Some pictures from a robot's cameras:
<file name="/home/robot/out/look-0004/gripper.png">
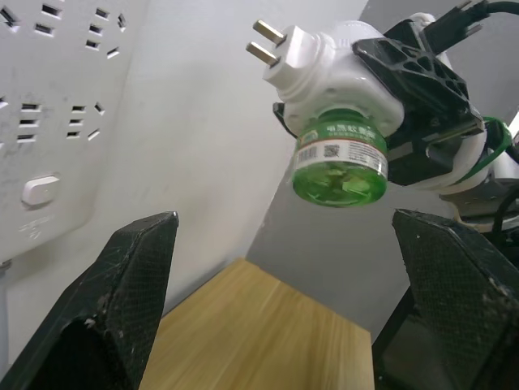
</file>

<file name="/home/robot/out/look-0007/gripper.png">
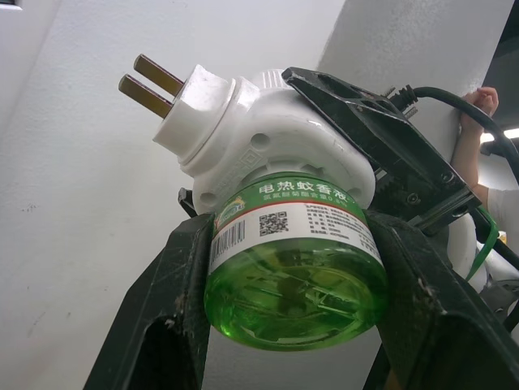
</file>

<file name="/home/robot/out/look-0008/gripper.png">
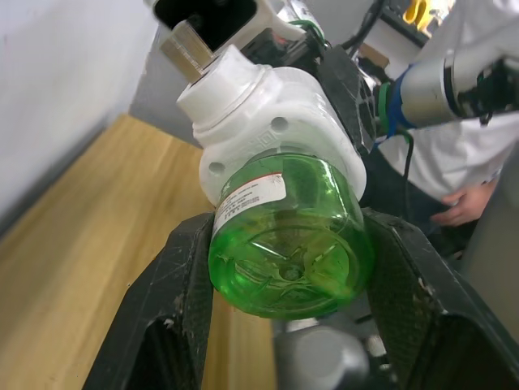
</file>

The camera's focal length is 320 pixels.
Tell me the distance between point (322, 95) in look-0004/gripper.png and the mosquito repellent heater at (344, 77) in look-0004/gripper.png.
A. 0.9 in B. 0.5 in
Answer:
B
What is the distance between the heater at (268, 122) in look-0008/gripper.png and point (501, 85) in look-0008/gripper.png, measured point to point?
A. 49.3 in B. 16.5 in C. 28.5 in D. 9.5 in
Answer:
D
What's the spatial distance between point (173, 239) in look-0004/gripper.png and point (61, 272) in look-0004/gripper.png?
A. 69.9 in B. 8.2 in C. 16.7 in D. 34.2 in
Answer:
B
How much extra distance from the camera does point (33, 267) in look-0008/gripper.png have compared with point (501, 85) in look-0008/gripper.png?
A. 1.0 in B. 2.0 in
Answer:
B
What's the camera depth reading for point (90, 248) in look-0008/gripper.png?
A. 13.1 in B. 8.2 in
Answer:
A
